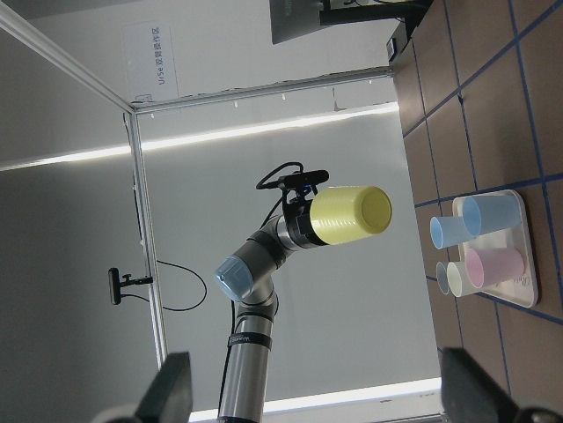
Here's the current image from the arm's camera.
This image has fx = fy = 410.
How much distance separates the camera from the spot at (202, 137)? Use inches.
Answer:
It's roughly 107.1in from the lens.
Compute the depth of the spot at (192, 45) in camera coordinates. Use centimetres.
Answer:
The depth is 277.0cm.
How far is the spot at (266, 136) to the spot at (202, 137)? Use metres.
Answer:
It comes to 0.428m.
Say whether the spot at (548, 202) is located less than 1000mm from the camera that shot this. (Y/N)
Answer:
Y
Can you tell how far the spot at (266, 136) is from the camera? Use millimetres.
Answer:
Close to 2698mm.
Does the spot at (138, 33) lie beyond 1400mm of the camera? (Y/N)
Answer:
Y
